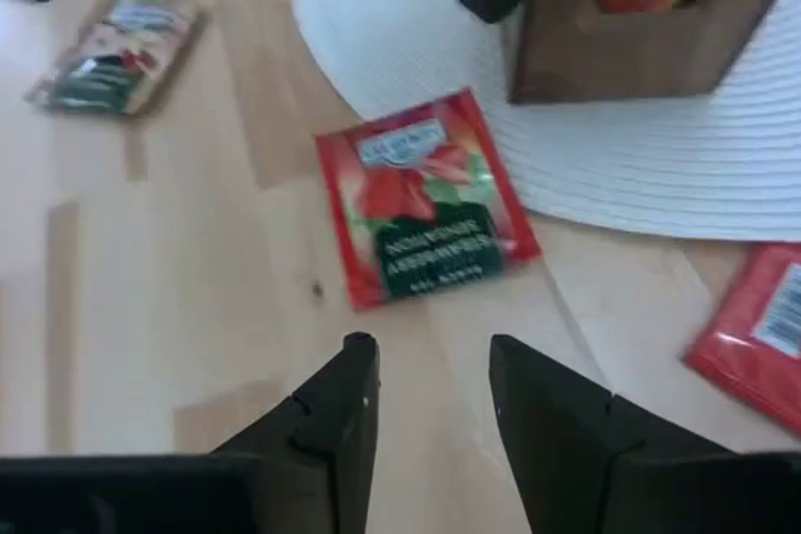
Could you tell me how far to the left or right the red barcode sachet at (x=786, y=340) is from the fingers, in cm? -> right 10.7cm
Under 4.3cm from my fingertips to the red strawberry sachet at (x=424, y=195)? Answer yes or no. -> no
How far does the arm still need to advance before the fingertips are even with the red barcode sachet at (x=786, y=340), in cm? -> approximately 2.9cm
